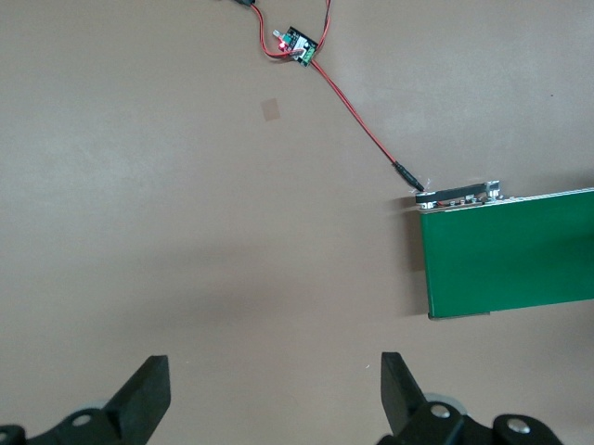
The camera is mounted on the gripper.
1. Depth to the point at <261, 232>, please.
56.5 centimeters
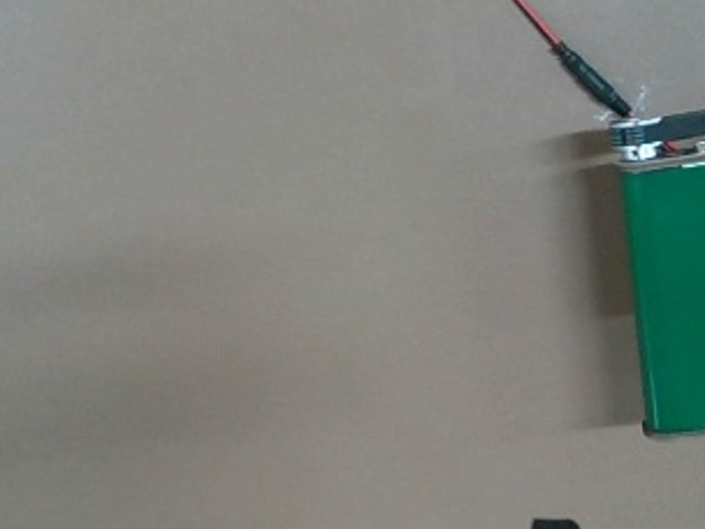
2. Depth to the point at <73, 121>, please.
55.2 centimeters
